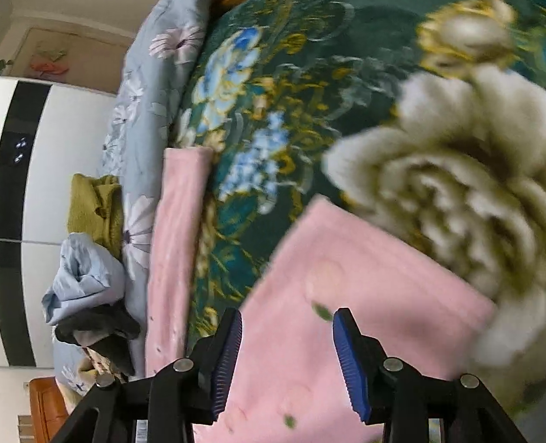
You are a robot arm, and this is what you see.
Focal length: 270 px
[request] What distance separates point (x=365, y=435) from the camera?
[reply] About 14.2 centimeters from the camera.
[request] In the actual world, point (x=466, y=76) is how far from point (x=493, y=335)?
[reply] About 18.1 centimeters apart.
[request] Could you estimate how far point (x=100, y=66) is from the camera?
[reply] About 215.3 centimeters from the camera.
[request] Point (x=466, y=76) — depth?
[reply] It's about 13.5 centimeters away.
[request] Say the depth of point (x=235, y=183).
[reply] Somewhere near 32.0 centimeters.
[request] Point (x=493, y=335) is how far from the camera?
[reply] 11.3 centimeters, roughly.
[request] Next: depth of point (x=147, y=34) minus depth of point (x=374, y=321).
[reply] By about 33.4 centimeters.
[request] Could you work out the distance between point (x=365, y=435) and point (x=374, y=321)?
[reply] About 9.3 centimeters, straight-line.
